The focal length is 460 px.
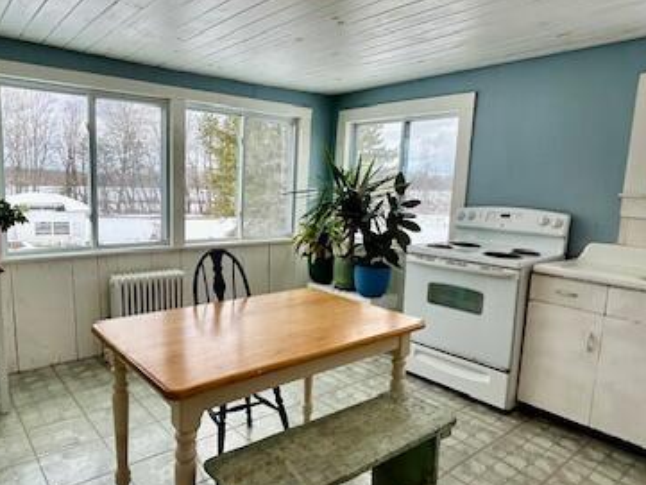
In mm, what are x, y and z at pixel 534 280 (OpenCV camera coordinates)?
(1218, 226, 2841)

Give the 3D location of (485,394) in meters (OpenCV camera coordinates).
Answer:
(0.99, 0.95, 2.95)

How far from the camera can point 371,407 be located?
1876 mm

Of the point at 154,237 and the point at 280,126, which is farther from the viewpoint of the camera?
the point at 280,126

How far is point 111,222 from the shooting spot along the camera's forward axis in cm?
340

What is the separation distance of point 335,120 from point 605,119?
2354 millimetres

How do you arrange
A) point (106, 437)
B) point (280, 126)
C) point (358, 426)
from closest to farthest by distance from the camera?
point (358, 426) < point (106, 437) < point (280, 126)

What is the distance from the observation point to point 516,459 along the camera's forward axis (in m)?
2.44

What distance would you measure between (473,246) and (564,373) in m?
1.09

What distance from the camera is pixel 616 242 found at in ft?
9.79

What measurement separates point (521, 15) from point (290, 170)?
2.49 meters

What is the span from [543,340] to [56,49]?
3.62m

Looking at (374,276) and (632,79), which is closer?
(632,79)

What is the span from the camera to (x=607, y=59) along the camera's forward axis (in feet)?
9.74

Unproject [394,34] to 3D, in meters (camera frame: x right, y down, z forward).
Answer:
(0.39, -1.20, 2.73)

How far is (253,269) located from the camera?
4241mm

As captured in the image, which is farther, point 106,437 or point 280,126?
point 280,126

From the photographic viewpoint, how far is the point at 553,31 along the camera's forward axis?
2.73 meters

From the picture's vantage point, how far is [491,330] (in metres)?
2.91

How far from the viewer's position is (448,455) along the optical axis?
2.42 meters

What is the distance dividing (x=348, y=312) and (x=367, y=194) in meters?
1.63

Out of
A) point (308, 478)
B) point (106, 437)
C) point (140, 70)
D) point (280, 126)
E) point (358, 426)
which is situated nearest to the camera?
point (308, 478)

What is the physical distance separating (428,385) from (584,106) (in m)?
2.06
